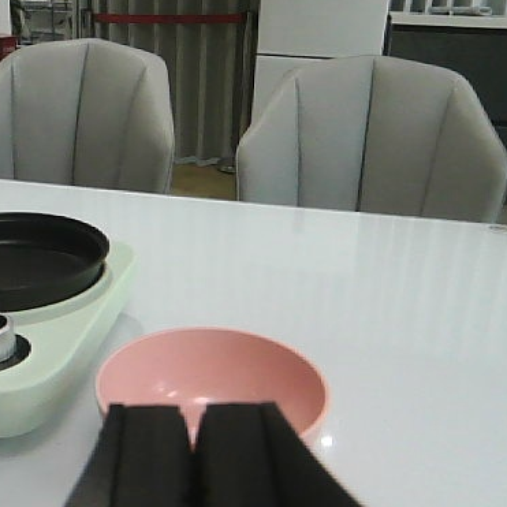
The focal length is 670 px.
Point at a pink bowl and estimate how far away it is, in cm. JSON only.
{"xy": [192, 369], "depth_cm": 43.5}
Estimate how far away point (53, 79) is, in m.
1.39
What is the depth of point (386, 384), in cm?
49.3
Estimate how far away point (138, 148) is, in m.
1.30
